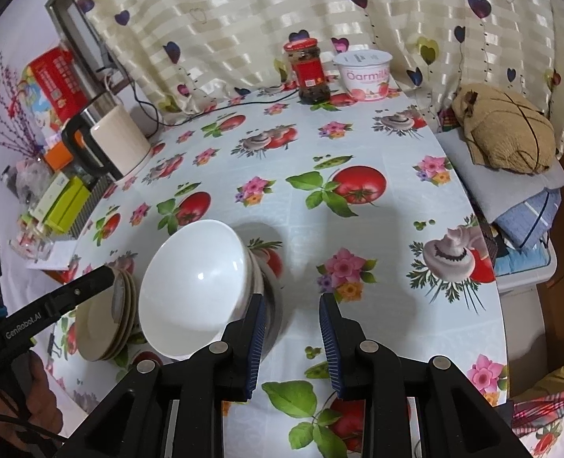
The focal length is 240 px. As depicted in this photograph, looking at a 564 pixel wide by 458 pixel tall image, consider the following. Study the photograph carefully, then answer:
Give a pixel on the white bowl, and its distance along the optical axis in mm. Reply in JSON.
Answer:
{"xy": [196, 285], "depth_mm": 191}

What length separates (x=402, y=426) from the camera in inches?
1.55

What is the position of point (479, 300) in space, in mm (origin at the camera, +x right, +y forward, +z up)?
(180, 160, -64)

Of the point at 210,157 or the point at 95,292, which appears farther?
the point at 210,157

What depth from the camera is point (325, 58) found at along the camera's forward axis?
1.508 feet

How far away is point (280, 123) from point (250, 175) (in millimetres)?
148

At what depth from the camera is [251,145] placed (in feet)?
1.350

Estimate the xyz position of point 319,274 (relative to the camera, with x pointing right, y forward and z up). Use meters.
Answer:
(0.037, 0.233, -0.045)

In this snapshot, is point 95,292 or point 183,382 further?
point 95,292

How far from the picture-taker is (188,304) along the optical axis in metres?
0.186

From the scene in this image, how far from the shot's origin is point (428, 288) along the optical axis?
188mm

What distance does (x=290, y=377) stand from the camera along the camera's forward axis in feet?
0.602

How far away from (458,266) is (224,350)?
0.725 ft

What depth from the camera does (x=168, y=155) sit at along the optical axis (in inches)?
20.48

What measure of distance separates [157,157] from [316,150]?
1.356ft

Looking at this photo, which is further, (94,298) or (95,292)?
(94,298)

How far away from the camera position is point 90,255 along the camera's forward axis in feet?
1.319

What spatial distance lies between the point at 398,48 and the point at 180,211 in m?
0.521
